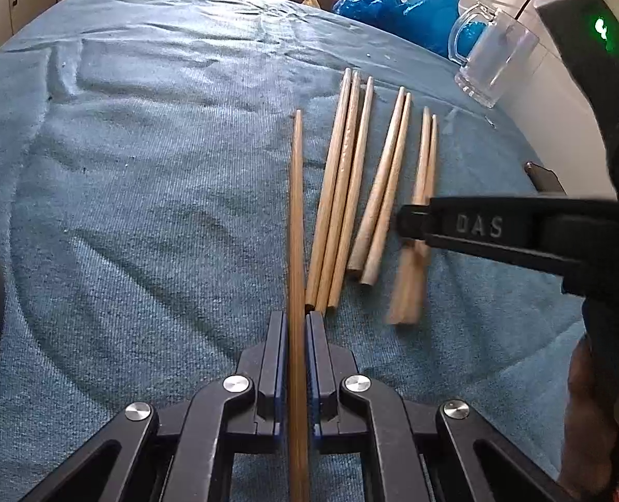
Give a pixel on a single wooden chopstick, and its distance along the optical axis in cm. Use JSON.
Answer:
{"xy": [296, 214], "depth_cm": 15.7}

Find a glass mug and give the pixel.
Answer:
(496, 59)

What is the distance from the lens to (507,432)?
135 millimetres

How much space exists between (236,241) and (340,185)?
0.071 metres

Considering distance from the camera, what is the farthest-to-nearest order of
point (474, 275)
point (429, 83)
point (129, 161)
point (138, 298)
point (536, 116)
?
point (536, 116)
point (429, 83)
point (474, 275)
point (129, 161)
point (138, 298)

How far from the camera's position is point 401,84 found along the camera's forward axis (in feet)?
1.004

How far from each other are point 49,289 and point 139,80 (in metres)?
0.159

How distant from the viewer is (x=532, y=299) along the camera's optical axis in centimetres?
20.1

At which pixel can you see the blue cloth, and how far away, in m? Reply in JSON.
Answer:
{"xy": [143, 162], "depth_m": 0.147}

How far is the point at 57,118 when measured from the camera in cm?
13.9

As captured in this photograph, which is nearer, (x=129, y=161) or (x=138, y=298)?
(x=138, y=298)

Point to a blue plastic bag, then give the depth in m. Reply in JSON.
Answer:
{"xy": [403, 12], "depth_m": 0.535}

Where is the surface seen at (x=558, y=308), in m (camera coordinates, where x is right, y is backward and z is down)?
(0.215, -0.210, 0.052)

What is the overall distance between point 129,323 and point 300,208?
9.8cm

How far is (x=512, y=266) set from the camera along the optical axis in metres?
0.211

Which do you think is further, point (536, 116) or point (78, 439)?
point (536, 116)

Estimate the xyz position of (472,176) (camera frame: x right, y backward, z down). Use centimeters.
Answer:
(14.7, -25.5, -6.6)

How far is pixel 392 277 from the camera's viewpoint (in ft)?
0.537

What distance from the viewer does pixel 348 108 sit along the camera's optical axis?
0.228 m

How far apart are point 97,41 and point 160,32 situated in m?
0.062

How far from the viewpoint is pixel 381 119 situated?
0.247m
